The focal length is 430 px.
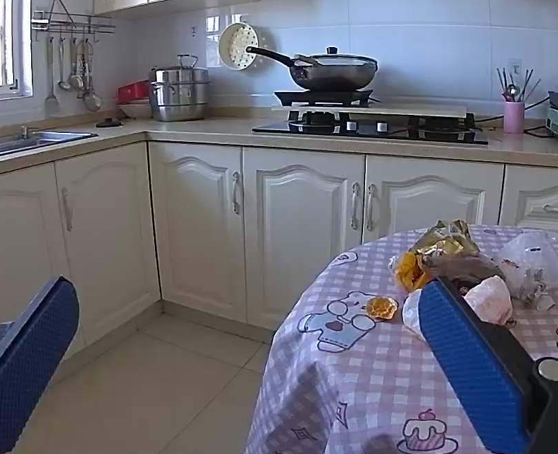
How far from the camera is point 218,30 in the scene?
1859 millimetres

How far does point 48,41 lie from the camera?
157.5 centimetres

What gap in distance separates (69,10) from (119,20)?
0.323m

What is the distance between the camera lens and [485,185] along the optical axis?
108.4cm

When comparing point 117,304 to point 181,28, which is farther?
point 181,28

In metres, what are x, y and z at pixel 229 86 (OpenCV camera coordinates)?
(-0.229, -0.661, 1.935)

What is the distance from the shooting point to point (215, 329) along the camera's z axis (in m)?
1.684

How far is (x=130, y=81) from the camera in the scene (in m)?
2.070

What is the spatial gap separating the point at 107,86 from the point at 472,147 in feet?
5.625

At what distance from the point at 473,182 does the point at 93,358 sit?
4.541ft

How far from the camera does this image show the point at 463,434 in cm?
30.1

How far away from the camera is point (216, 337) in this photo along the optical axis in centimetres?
163.6

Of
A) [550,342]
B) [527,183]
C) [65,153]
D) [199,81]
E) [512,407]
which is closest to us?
[512,407]

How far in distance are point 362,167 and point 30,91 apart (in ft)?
4.672

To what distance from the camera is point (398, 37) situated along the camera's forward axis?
155.8 centimetres

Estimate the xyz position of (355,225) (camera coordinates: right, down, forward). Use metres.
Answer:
(0.230, -0.002, 1.287)

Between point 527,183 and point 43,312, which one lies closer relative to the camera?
point 43,312

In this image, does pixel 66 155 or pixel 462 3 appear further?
pixel 462 3

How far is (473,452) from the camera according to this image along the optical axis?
0.928ft

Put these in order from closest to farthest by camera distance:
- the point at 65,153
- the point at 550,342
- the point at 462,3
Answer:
the point at 550,342, the point at 65,153, the point at 462,3

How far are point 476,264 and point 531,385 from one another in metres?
0.423

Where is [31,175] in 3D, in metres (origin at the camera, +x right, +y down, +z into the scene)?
(-0.706, -0.127, 1.074)

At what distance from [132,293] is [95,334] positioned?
23.3 cm
